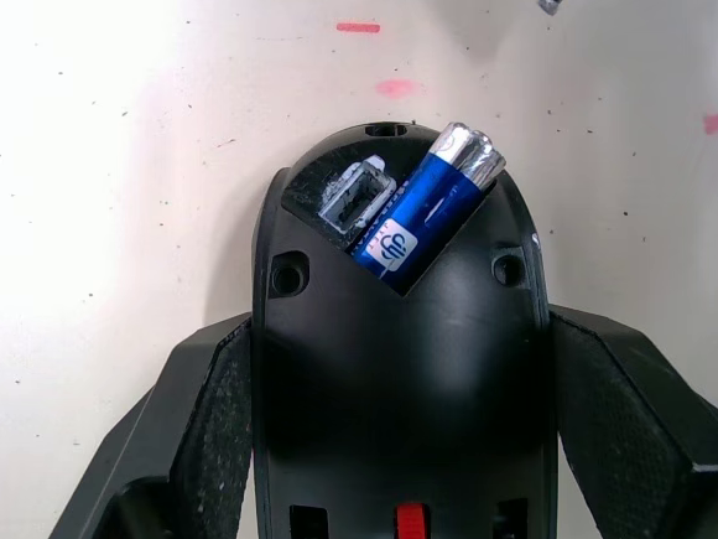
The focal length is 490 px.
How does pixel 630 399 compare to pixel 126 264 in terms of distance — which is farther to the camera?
pixel 126 264

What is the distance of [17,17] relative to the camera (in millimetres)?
126

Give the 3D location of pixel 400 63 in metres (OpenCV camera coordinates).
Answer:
(0.011, -0.052, 0.126)

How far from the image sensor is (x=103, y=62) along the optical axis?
0.124 m

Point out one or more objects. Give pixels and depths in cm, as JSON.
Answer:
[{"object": "battery", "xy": [431, 200], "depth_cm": 8.4}]

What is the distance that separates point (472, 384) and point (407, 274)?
0.021m

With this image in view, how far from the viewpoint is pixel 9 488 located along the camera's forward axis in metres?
0.107

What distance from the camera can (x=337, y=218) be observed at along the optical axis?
0.287 ft

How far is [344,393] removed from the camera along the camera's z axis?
82 millimetres

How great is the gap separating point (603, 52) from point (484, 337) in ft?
0.295

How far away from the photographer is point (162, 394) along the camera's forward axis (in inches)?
2.49

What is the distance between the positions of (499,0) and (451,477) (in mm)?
117

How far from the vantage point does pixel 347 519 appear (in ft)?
0.261

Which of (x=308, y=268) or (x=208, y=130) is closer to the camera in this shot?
(x=308, y=268)

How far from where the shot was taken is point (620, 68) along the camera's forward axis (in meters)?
0.126

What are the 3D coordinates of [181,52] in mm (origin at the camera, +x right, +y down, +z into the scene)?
(-46, -56, 125)

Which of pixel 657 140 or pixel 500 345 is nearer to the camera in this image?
pixel 500 345

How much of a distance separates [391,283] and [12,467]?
9.7 centimetres
